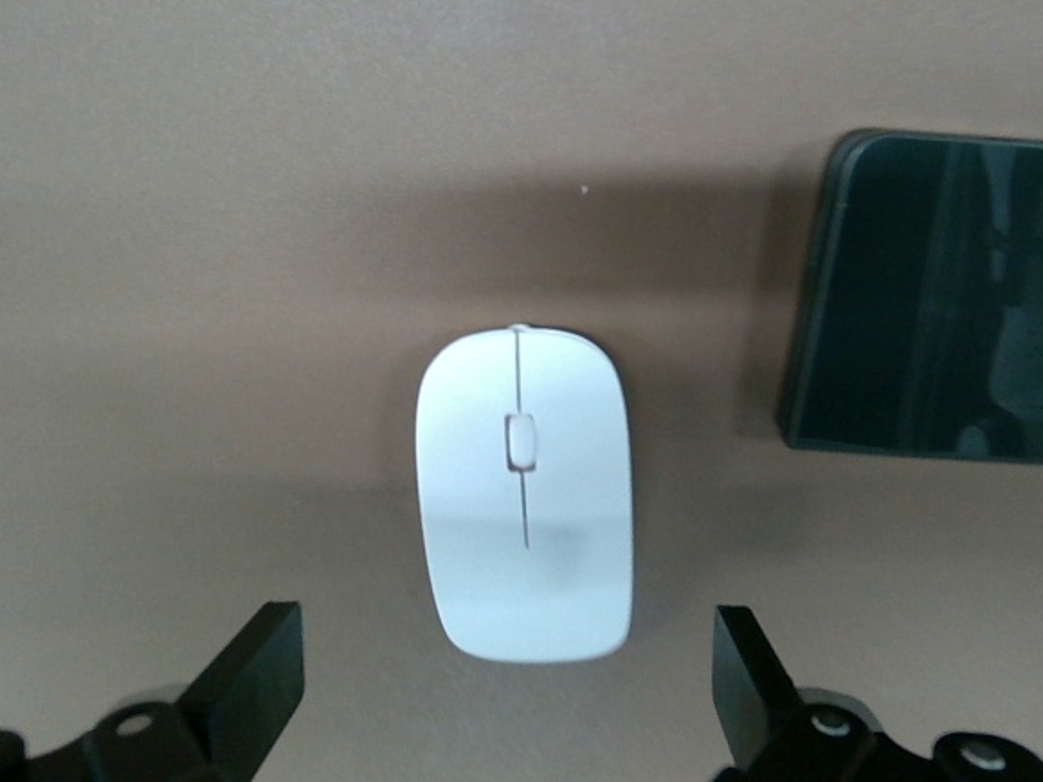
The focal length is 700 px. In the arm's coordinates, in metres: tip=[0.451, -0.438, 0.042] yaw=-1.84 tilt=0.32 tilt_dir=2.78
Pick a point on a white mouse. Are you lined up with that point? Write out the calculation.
White mouse: at (523, 494)
Spot straight below the gripper: (520, 522)
Offset right in the picture ≈ 0.000 m
Offset up in the picture ≈ 0.009 m
Picture right, in the arm's axes = (cos(yaw), sin(yaw)) = (cos(-1.84), sin(-1.84)) = (-0.266, -0.964)
Picture up, in the arm's axes = (-sin(yaw), cos(yaw)) = (0.964, -0.266)
Move = offset right × picture right + offset up × picture up = 0.000 × (-0.266, -0.964) + 0.009 × (0.964, -0.266) = (0.009, -0.002) m
Target = tip + move = (0.451, -0.438) + (0.009, -0.002) = (0.460, -0.440) m
Distance to move = √(0.009² + (-0.002)²) = 0.009 m
Lined up (within 0.02 m)? 0.009 < 0.02, so yes
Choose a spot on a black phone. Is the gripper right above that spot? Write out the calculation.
Black phone: at (952, 296)
Spot straight below the gripper: (520, 522)
Offset right in the picture ≈ 0.109 m
Offset up in the picture ≈ 0.066 m
Picture right, in the arm's axes = (cos(yaw), sin(yaw)) = (cos(-1.84), sin(-1.84)) = (-0.266, -0.964)
Picture up, in the arm's axes = (-sin(yaw), cos(yaw)) = (0.964, -0.266)
Move = offset right × picture right + offset up × picture up = 0.109 × (-0.266, -0.964) + 0.066 × (0.964, -0.266) = (0.035, -0.123) m
Target = tip + move = (0.451, -0.438) + (0.035, -0.123) = (0.486, -0.561) m
Distance to move = √(0.035² + (-0.123)²) = 0.128 m
Lined up (within 0.02 m)? 0.128 ≥ 0.02, so no
